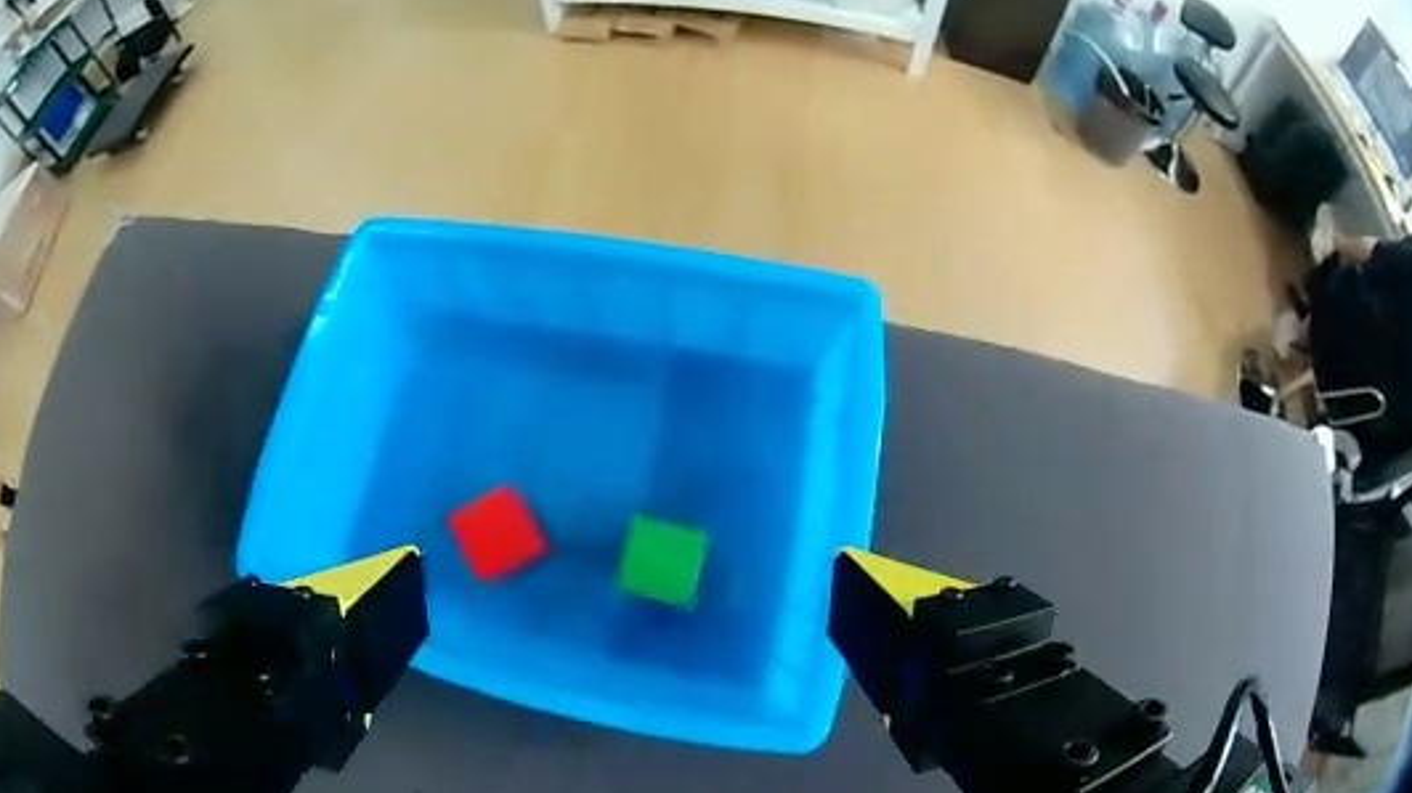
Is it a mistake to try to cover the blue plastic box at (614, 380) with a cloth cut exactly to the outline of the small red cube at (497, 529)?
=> yes
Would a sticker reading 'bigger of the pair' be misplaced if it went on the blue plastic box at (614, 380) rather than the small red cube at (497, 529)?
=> no
